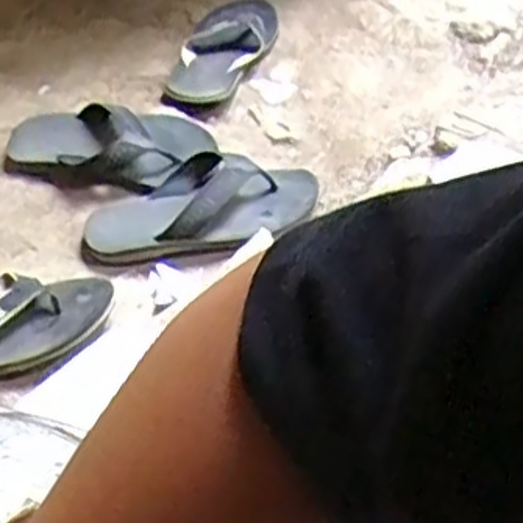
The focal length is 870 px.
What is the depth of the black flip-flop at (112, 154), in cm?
106.8
